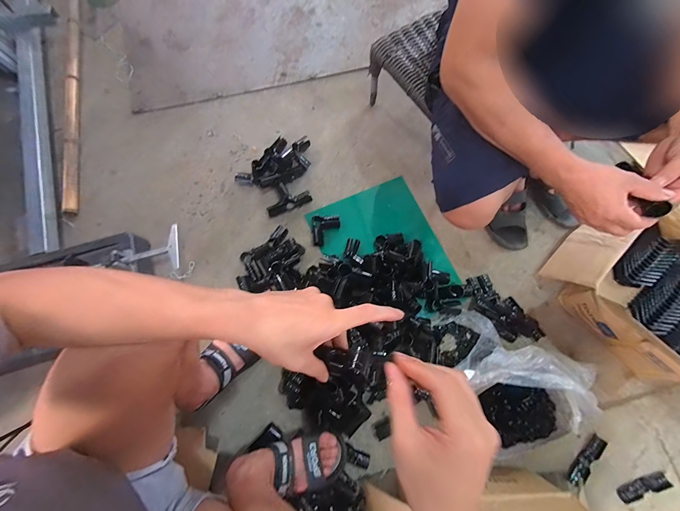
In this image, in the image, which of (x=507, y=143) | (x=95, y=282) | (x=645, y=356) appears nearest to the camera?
(x=95, y=282)

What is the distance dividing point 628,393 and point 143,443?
1.056 metres

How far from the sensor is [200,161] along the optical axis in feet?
2.822

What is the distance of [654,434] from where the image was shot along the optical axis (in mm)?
703

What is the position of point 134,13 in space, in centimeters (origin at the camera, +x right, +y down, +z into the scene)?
(-69.3, -81.5, 97.8)

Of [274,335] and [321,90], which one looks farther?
[321,90]

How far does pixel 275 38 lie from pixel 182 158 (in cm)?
54.1

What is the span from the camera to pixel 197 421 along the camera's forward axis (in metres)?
0.670

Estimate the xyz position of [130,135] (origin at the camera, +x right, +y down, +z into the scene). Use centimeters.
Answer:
(-63.8, -36.6, 88.2)

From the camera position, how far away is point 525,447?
624mm

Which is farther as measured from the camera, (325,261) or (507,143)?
(325,261)

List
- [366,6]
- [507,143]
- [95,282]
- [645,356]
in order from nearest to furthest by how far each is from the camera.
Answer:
[95,282]
[507,143]
[645,356]
[366,6]

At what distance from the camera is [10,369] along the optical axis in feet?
2.207

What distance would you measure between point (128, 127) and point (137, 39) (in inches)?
12.23

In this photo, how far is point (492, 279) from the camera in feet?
2.597

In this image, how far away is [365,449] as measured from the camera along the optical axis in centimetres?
67.5

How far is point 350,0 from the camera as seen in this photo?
1054mm

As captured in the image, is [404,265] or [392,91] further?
[392,91]

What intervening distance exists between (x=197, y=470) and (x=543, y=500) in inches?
25.83

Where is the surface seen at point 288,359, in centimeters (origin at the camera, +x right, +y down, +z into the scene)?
(-5.2, 10.4, 29.1)

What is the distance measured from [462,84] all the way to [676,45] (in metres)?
0.264

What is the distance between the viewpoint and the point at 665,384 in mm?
738

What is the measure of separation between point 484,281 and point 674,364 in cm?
38.5
